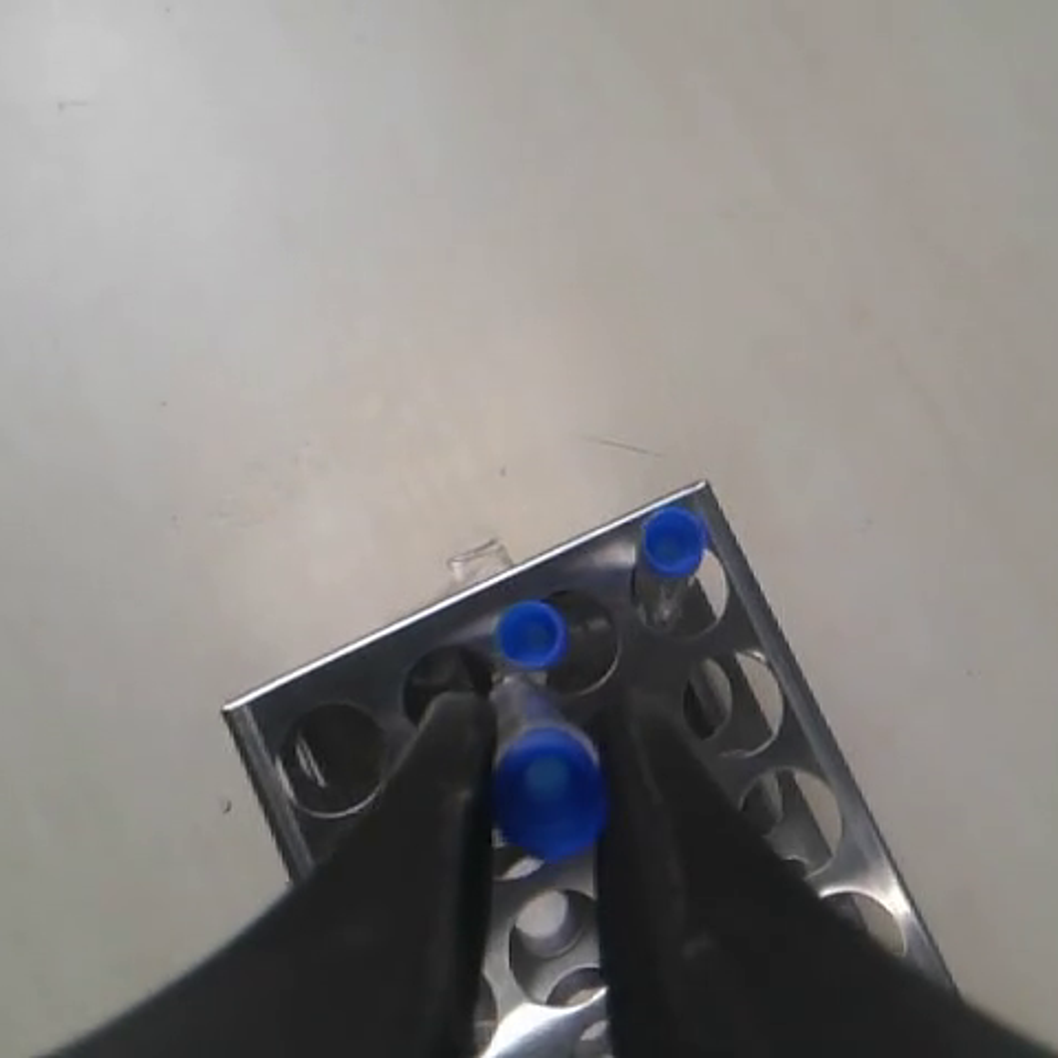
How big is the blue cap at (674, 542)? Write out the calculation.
Real span ≈ 1.2 cm
Edge pixels: (674, 508), (674, 576)
Apparent span = 576 - 508 = 68 px
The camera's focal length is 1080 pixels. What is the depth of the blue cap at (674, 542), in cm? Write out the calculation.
Depth = focal length × real span / apparent span = 1080 × 1.2 / 68 = 19.1 cm
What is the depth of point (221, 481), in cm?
30.4
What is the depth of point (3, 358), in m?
0.303
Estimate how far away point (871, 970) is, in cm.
6.9
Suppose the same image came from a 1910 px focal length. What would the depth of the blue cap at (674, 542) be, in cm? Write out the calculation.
Depth = focal length × real span / apparent span = 1910 × 1.2 / 68 = 33.7 cm
